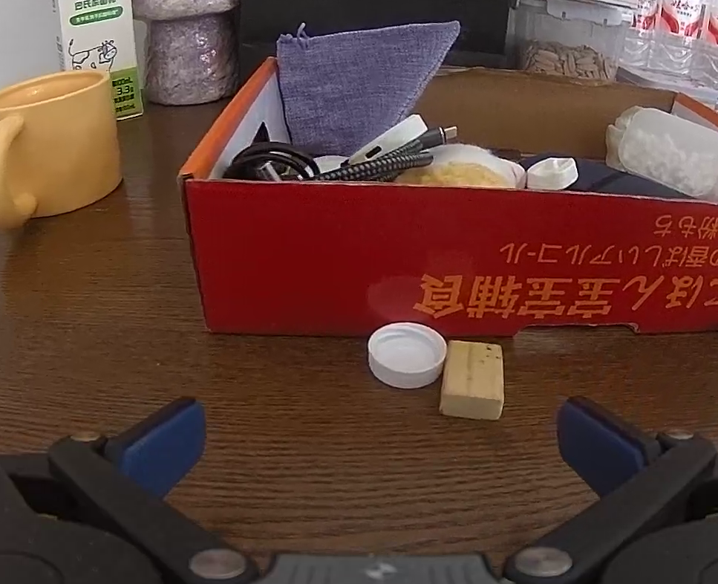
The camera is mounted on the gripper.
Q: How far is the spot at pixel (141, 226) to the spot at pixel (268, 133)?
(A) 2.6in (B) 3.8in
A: B
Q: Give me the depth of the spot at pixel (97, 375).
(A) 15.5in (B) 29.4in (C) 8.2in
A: C
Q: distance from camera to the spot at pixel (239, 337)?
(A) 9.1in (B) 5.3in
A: A
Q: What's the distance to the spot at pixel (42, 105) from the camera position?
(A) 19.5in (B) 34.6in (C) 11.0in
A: C
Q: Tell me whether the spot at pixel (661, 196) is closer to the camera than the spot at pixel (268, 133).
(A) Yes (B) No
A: A
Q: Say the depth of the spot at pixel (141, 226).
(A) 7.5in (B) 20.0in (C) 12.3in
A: C
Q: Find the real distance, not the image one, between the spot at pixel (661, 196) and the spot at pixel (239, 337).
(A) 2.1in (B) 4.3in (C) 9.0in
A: C
